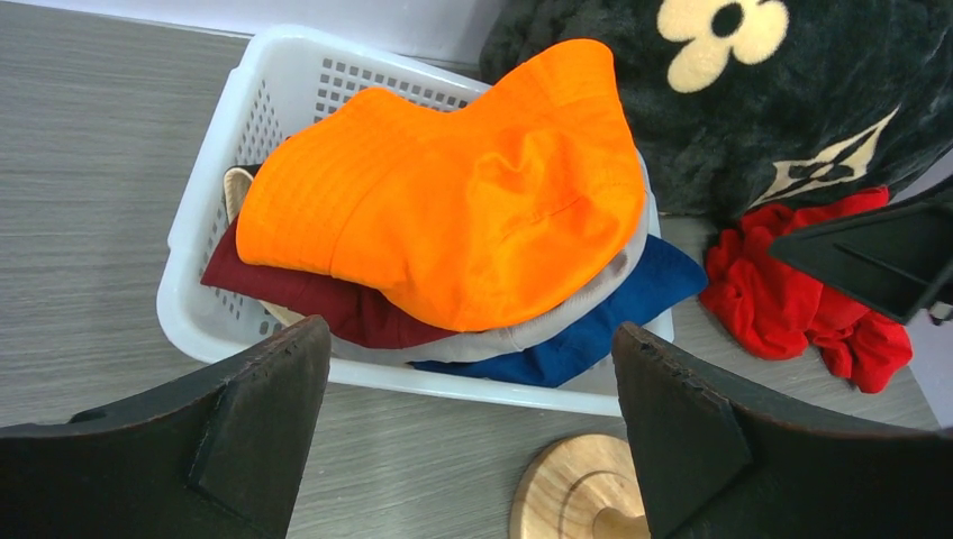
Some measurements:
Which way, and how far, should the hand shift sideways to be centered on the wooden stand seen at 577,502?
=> Right by 82 mm
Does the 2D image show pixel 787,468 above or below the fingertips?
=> Below
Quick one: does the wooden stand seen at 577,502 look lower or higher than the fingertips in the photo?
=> Lower
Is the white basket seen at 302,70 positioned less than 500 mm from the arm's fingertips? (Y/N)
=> Y
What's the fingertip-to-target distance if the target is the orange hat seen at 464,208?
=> 121 mm
